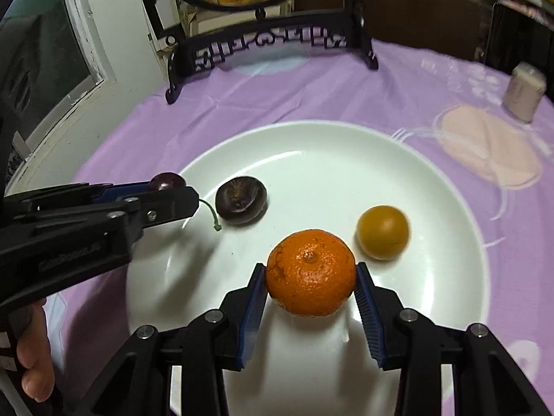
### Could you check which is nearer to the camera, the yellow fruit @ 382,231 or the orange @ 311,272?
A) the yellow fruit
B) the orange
B)

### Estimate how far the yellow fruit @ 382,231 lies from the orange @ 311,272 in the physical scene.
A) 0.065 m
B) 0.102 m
A)

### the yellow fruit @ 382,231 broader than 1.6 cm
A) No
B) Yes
B)

